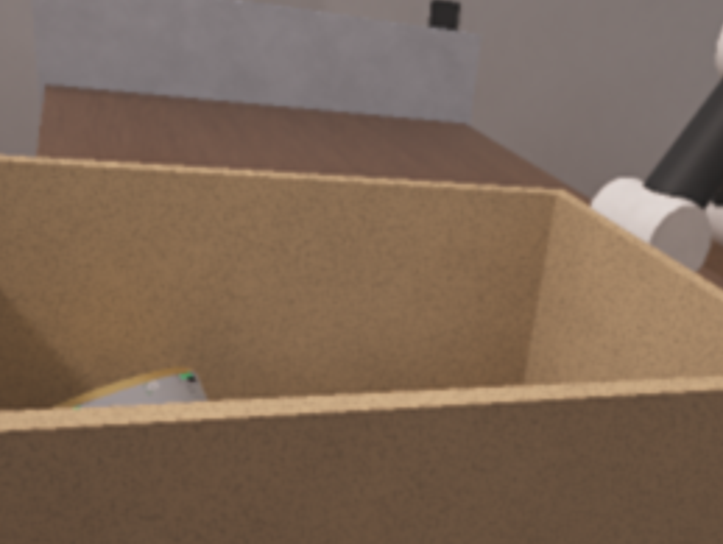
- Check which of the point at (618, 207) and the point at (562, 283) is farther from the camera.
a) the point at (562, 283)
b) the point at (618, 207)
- b) the point at (618, 207)
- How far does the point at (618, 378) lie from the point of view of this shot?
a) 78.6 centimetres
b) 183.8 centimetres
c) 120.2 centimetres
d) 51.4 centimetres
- d) 51.4 centimetres
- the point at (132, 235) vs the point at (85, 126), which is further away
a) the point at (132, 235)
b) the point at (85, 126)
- b) the point at (85, 126)
